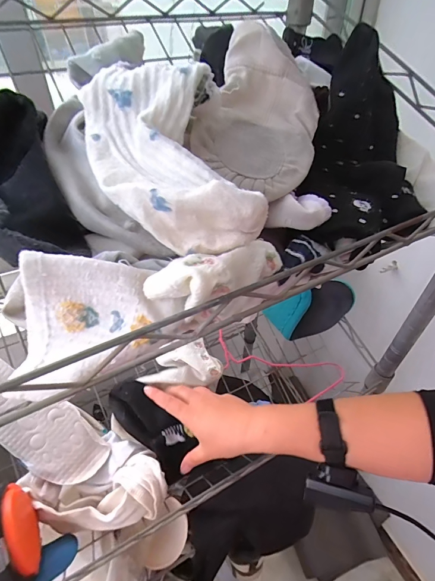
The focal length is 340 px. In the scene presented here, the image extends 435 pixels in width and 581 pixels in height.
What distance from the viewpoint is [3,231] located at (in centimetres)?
17.3

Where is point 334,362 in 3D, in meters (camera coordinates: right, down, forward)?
(0.215, 0.132, 0.616)

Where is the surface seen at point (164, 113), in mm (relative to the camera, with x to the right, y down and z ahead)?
(-33, -110, 211)

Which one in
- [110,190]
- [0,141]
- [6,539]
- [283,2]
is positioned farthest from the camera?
[283,2]

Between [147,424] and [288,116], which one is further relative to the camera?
[147,424]

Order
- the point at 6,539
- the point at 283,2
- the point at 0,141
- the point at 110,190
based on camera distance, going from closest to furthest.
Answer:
the point at 110,190 < the point at 0,141 < the point at 6,539 < the point at 283,2

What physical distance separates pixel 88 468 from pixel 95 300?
0.347 meters

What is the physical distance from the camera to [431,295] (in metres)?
0.407

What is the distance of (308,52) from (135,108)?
0.292 metres

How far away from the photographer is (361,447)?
0.358 meters

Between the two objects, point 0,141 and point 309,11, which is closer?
point 0,141

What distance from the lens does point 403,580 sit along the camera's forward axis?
1.077 metres

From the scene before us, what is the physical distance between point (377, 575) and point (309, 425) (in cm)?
113.6

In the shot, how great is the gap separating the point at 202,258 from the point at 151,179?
60mm

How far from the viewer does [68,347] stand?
19.8 cm

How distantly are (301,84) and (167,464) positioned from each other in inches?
18.27

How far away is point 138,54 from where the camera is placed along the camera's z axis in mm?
284

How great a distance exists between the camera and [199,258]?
0.189m

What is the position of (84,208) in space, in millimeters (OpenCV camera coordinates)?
(-89, -55, 226)

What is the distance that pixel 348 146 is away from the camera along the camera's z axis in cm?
32.5

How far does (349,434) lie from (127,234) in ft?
1.027

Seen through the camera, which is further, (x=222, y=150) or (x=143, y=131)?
(x=222, y=150)

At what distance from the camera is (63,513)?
41.0cm
